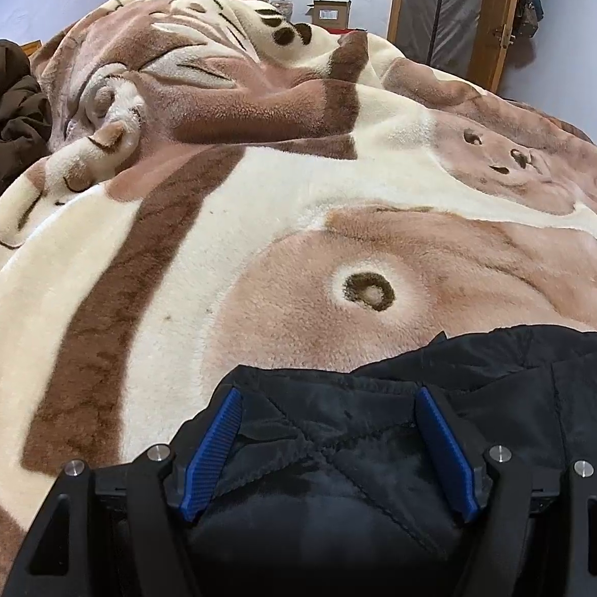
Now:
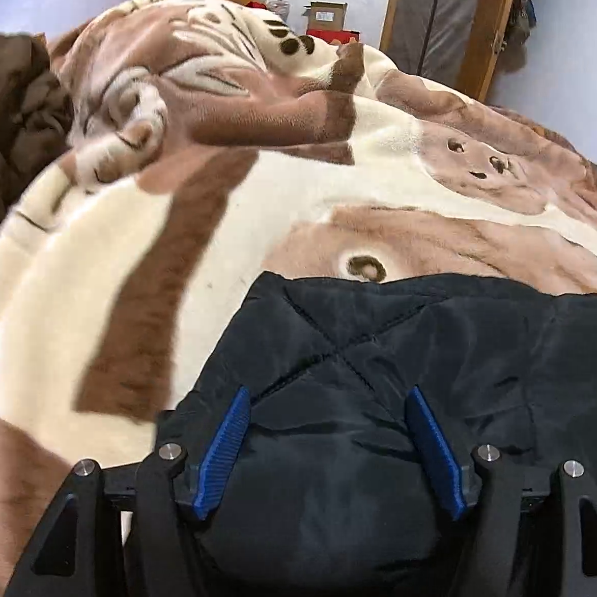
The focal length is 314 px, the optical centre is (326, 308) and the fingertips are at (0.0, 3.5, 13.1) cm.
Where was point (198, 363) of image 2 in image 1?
[151, 423]
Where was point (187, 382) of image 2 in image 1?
[136, 446]
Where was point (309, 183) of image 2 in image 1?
[300, 183]
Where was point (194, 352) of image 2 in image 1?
[145, 408]
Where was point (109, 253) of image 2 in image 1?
[65, 274]
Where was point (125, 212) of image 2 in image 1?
[89, 225]
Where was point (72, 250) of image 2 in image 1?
[27, 271]
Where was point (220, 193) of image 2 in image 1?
[193, 198]
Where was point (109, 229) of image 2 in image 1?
[68, 245]
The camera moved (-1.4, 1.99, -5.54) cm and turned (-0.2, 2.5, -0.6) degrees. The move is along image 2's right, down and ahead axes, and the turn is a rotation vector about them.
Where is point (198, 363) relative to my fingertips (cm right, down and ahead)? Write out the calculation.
Same point in image 1: (151, 423)
Lens distortion: too large to triangulate
Estimated depth ≈ 18.0 cm
Right of the camera ≈ -7.8 cm
Down from the camera ≈ 3.4 cm
Offset = (right, down, depth) - fingertips = (-7.8, 3.4, 18.0) - (0.0, 3.5, 13.1) = (-7.8, -0.1, 4.9) cm
Would the fingertips close on that exact spot? no
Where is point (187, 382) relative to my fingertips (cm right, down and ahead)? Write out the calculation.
Same point in image 1: (136, 446)
Lens distortion: too large to triangulate
Estimated depth ≈ 17.0 cm
Right of the camera ≈ -8.3 cm
Down from the camera ≈ 4.4 cm
Offset = (right, down, depth) - fingertips = (-8.3, 4.4, 17.0) - (0.0, 3.5, 13.1) = (-8.3, 0.9, 3.9) cm
Would the fingertips close on that exact spot? no
